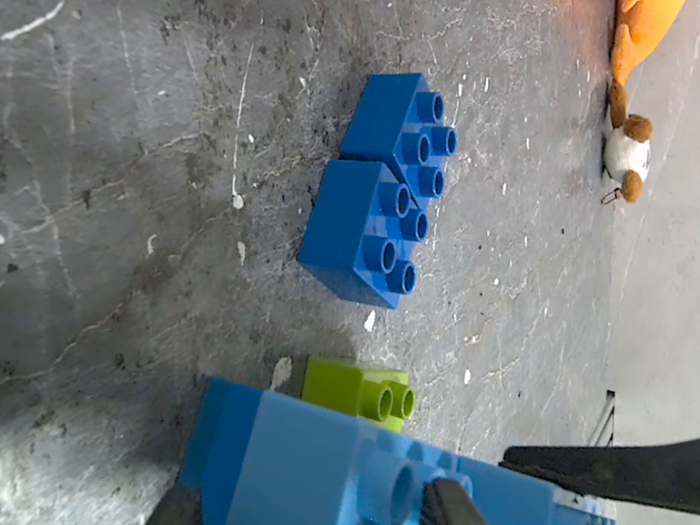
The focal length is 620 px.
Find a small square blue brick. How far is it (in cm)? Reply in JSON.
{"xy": [397, 133], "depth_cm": 18.4}
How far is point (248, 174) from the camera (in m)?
0.15
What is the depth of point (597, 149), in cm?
57.0
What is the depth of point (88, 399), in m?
0.12
